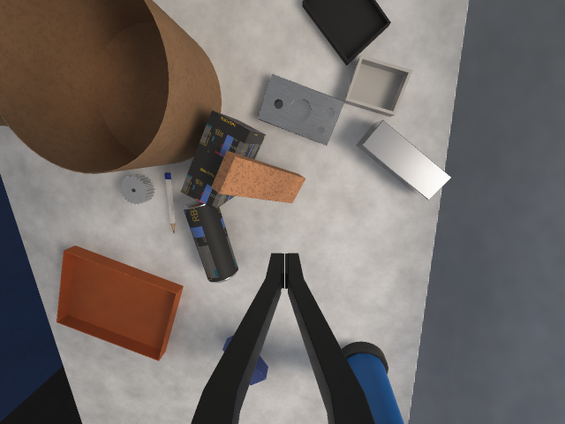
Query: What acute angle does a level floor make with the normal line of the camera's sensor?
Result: About 74°
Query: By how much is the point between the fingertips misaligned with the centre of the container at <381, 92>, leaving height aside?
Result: About 18 cm
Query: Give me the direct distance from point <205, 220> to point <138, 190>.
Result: About 13 cm
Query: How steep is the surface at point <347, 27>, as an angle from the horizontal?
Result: About 0°
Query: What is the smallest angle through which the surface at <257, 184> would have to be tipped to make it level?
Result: About 56°
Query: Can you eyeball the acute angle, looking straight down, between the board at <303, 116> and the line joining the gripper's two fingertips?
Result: About 20°
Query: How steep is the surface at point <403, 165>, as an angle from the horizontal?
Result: About 0°
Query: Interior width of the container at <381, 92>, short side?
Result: About 5 cm
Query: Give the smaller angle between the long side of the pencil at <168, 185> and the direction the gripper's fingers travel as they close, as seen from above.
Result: About 89°
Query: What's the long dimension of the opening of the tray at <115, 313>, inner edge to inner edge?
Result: About 22 cm
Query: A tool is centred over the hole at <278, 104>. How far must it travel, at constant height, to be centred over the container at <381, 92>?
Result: About 14 cm
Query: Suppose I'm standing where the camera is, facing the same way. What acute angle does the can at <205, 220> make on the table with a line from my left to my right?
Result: About 76°
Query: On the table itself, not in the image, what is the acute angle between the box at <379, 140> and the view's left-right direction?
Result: About 37°
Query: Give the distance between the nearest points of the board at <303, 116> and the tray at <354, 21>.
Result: About 5 cm
